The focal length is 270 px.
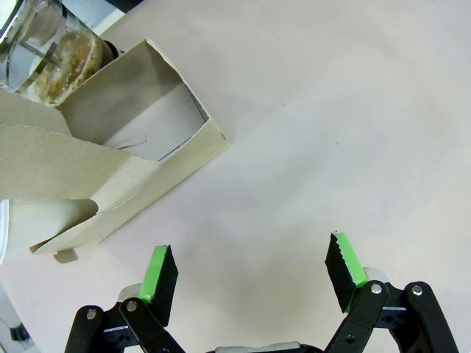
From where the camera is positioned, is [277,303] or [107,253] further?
[107,253]

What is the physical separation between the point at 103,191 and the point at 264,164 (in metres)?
0.139

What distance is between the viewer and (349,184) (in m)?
0.226

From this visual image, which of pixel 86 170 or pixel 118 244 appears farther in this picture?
pixel 118 244

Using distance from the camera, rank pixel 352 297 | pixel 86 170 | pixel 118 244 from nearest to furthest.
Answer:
pixel 352 297 < pixel 86 170 < pixel 118 244

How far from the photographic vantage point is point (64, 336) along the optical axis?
26.1 cm

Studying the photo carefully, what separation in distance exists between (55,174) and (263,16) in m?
0.249

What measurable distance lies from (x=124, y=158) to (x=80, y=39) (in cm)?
13.3

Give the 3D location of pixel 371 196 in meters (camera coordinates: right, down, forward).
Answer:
(0.125, 0.015, 0.222)

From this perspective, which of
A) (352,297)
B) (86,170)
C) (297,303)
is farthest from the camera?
(297,303)

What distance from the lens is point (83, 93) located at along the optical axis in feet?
0.582

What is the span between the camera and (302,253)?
22.8cm

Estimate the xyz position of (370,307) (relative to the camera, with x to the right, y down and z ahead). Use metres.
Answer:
(0.047, 0.044, 0.077)

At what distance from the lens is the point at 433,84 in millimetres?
216

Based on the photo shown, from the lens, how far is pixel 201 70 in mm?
251

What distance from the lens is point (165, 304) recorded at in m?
0.105

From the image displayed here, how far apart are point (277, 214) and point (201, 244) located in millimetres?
74

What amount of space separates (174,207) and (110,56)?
165mm

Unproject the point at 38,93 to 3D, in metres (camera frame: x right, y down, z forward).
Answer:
(-0.165, -0.073, 0.172)

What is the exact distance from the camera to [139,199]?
214mm

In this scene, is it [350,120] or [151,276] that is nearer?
[151,276]

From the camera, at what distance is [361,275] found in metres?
0.099

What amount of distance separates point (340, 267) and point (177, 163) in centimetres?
13.3
